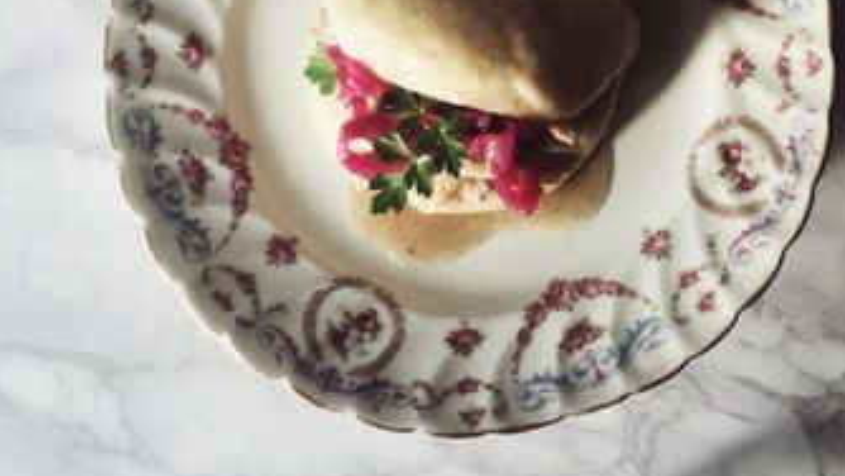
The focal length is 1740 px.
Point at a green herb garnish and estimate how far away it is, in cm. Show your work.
Pixel: (416, 148)
Edge pixels: (390, 211), (436, 102)
Apparent size = √((436 − 390)² + (211 − 102)²) = 118 px
Physical size ≈ 3.2 cm
Depth = focal length × physical size / apparent size = 1740 × 3.2 / 118 = 47.2 cm
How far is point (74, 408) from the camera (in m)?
0.51
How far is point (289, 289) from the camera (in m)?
0.49
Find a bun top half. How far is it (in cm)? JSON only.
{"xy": [479, 18], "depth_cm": 46.2}
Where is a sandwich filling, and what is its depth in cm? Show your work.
Pixel: (426, 137)
Edge pixels: (307, 74), (542, 178)
Apparent size = √((542 − 307)² + (178 − 74)²) = 257 px
Physical size ≈ 6.9 cm
Depth = focal length × physical size / apparent size = 1740 × 6.9 / 257 = 46.7 cm
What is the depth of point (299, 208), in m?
0.50
